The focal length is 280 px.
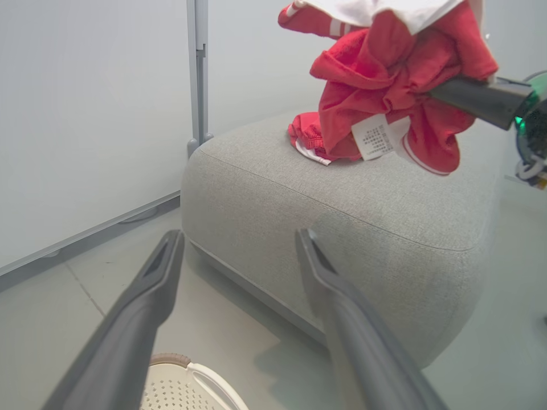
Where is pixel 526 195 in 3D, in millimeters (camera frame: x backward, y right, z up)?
(-1315, 1139, 44)

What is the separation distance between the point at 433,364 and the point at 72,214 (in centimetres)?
88.2

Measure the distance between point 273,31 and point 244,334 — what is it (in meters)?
0.962

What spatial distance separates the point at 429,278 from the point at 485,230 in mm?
122

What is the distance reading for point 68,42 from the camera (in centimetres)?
51.2

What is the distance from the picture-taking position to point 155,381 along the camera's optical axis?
36.8 centimetres

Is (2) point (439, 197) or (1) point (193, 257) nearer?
(2) point (439, 197)

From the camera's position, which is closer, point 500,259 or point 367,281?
point 367,281

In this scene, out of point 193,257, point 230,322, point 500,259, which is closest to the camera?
point 230,322

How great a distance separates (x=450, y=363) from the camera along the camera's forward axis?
57.6 cm

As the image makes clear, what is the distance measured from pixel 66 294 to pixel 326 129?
27.57 inches

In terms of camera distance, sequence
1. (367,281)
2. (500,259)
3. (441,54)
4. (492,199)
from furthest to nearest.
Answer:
(500,259) → (492,199) → (367,281) → (441,54)

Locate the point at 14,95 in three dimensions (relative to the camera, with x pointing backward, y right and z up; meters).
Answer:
(-0.466, -0.485, 0.209)

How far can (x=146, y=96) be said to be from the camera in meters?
0.695

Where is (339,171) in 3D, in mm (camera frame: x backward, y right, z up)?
(-460, 105, 54)

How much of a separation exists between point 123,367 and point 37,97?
66.8cm

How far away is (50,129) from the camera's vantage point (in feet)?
1.769

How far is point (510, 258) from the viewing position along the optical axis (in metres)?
0.897

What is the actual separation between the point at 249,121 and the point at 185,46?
1.242ft

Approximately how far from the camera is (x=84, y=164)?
0.621m

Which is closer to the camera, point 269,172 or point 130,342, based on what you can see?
point 130,342

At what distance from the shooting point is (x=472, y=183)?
480 mm

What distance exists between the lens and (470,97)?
0.178 m
